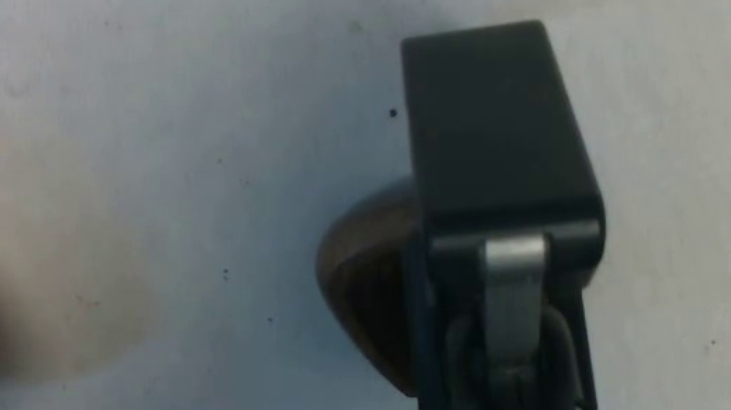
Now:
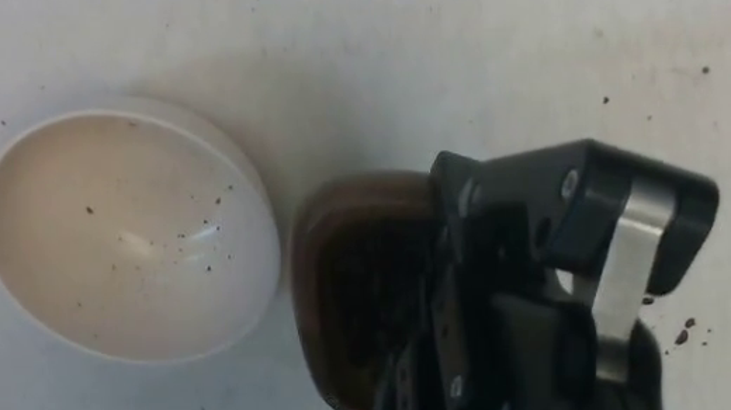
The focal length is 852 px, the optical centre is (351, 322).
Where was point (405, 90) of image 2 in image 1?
[114, 132]
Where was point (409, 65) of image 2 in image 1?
[106, 100]
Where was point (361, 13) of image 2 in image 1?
[12, 42]
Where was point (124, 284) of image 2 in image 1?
out of view
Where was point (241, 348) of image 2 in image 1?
out of view
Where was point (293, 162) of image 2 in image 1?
[3, 235]
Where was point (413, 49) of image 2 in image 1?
[104, 80]
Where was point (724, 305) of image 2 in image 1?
[620, 332]
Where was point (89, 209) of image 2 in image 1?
out of view
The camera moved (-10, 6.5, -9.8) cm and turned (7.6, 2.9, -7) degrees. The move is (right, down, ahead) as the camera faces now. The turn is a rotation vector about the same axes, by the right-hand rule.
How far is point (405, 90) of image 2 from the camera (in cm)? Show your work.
In image 1: (114, 132)
Lens distortion: small
Without the rotation = (114, 132) rotated by (-7.6, -2.9, 7) degrees = (91, 216)
Parallax in x = 91 - 405 = -314 px
Pixels from centre = 91 - 351 = -260 px
Depth = (focal length * move right - pixels from centre * move ahead) / parallax = (852 * (-10) - (-260) * (-9.8)) / (-314) = (-8520 - 2548) / (-314) = -11068 / (-314) = 35.2 cm
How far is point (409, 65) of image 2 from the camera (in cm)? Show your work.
In image 1: (106, 100)
Lens distortion: small
Without the rotation = (106, 100) rotated by (-7.6, -2.9, 7) degrees = (88, 185)
Parallax in x = 88 - 409 = -321 px
Pixels from centre = 88 - 351 = -263 px
Depth = (focal length * move right - pixels from centre * move ahead) / parallax = (852 * (-10) - (-263) * (-9.8)) / (-321) = (-8520 - 2577.4) / (-321) = -11097.4 / (-321) = 34.6 cm
